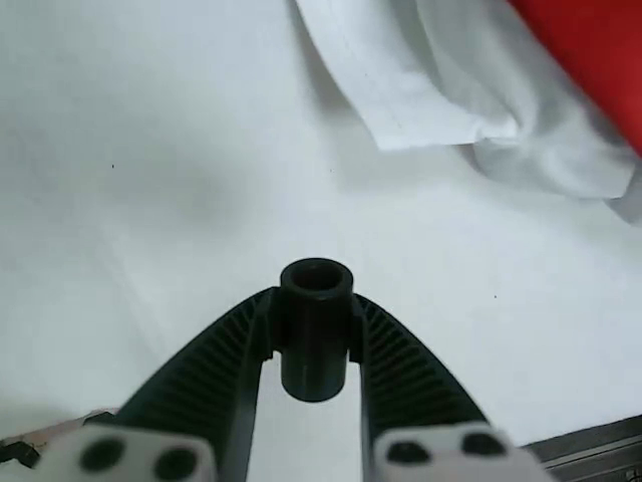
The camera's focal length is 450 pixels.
Let me know how far beyond the sleeve seen at (316, 346) the spot at (355, 44) sits along the viewing direction. A rough figure will do.

37 mm

Does the camera see the spot at (304, 177) at a greater distance than the spot at (592, 49)?

yes

Check if the spot at (215, 352) is closer to camera than the spot at (343, 106).

yes

Q: distance between the sleeve seen at (316, 346) and the spot at (355, 44)? A rough figure will do.

110 mm

